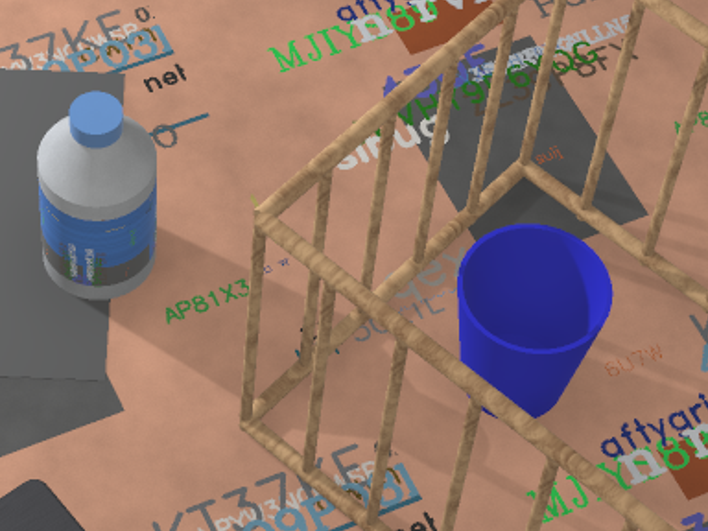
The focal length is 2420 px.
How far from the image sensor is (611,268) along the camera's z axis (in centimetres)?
147.5

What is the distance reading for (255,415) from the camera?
54.62 inches

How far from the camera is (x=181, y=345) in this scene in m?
1.42

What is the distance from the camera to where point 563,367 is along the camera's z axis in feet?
4.43

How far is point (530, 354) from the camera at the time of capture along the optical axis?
1.33 metres

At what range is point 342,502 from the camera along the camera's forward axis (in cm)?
136.1

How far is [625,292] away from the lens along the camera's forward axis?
1466mm

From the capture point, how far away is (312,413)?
131.4cm

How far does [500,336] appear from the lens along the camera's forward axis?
4.716 feet
